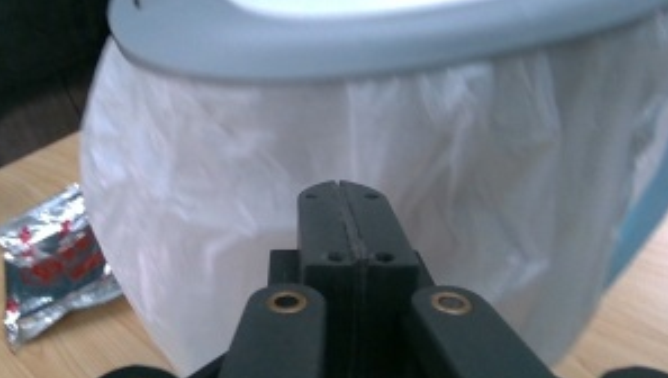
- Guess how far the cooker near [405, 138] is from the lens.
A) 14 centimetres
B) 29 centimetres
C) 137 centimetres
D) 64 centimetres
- A) 14 centimetres
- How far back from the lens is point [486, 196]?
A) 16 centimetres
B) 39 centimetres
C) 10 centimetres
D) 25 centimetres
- A) 16 centimetres
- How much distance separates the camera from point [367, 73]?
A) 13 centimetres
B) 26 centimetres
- A) 13 centimetres
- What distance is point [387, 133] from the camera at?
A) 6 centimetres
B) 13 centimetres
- B) 13 centimetres
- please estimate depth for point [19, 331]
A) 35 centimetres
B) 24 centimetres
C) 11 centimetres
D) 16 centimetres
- A) 35 centimetres
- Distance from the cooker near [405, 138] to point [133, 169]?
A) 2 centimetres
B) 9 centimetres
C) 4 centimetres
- B) 9 centimetres
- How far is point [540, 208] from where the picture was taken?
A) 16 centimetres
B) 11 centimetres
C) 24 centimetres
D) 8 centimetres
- A) 16 centimetres
